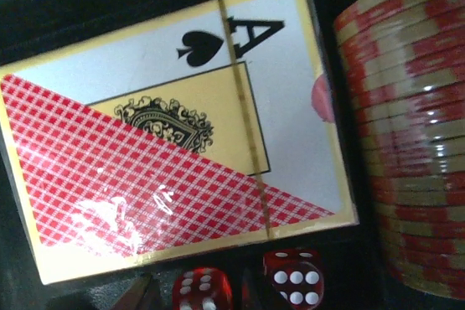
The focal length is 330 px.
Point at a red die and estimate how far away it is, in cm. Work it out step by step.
Location: (202, 304)
Opposite edges: (173, 304), (231, 304)
Apparent span = 231 - 173 = 58 px
Actual span ~ 1.6 cm
Depth = focal length * actual span / apparent span = 330 * 1.6 / 58 = 9.1 cm
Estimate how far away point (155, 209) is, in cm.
8.8
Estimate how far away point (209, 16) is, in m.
0.082
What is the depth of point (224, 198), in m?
0.085
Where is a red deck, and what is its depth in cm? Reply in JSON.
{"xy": [164, 173], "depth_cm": 8.7}
